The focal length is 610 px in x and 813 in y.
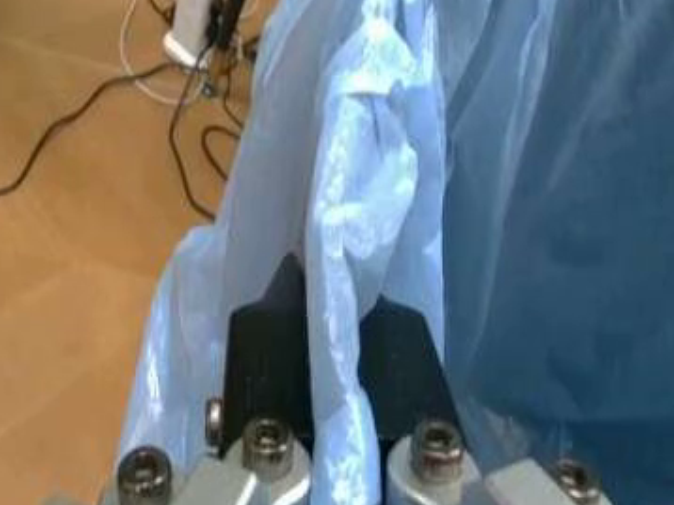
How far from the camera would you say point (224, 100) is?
1268mm

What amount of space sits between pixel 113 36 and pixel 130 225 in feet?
1.307

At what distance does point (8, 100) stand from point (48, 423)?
20.19 inches

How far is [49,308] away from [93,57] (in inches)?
18.85

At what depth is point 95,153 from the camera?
1075 mm

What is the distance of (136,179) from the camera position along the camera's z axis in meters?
1.078

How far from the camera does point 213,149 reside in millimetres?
1183

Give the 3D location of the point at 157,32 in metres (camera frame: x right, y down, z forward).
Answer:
(-0.393, -0.359, 1.306)

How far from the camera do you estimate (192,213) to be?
107.1 cm

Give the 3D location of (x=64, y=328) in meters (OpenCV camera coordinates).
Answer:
(-0.413, 0.087, 0.879)

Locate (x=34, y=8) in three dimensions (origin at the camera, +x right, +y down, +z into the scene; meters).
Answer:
(-0.628, -0.381, 1.213)

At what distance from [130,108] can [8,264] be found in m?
0.362

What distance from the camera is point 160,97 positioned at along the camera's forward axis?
120.6 centimetres

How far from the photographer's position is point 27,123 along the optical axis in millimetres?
1052

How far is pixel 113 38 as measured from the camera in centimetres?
124.9

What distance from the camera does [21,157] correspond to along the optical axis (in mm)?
1013
